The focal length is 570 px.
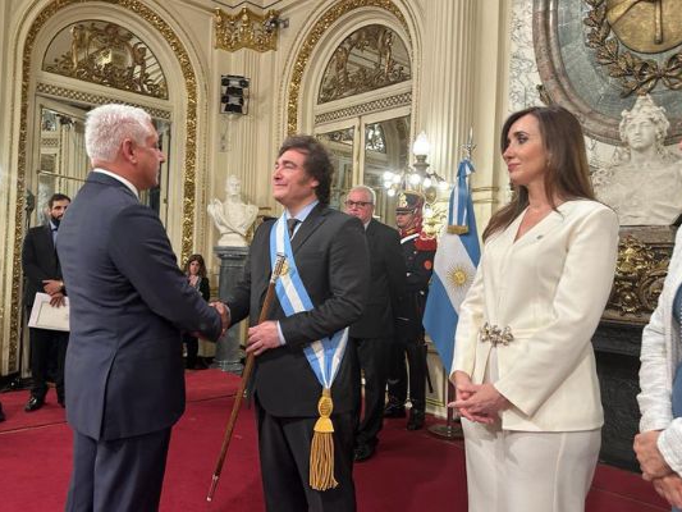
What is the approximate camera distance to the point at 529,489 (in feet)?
4.06

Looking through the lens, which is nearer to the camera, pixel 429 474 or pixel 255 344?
pixel 255 344

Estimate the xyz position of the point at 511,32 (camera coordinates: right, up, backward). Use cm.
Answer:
(125, 164, -427)

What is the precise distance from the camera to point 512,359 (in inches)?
50.2

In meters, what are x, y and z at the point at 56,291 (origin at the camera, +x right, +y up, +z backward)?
(-2.01, -0.25, -3.97)

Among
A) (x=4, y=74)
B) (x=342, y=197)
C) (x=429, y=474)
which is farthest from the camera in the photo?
(x=342, y=197)

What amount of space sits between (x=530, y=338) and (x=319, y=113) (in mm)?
5486

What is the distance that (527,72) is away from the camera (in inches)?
163

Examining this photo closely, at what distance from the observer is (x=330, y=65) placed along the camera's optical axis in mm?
6325

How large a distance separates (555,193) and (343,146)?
16.3 ft

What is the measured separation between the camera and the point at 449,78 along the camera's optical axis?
4.42m

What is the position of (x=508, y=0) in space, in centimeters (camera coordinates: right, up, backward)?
(125, 191, -434)

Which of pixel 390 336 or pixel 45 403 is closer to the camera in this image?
pixel 390 336

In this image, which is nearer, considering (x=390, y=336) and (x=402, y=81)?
(x=390, y=336)

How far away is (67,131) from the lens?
5.75 metres

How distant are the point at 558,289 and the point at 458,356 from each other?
1.08 feet

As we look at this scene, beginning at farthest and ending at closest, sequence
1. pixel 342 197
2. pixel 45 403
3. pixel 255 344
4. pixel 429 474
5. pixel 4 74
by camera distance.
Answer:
pixel 342 197, pixel 4 74, pixel 45 403, pixel 429 474, pixel 255 344

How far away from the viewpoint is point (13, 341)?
514 centimetres

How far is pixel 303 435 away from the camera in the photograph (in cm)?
166

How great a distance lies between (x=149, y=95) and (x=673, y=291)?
20.3 ft

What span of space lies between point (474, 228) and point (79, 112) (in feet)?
14.3

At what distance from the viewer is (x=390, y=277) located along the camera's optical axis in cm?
364

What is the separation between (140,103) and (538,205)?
225 inches
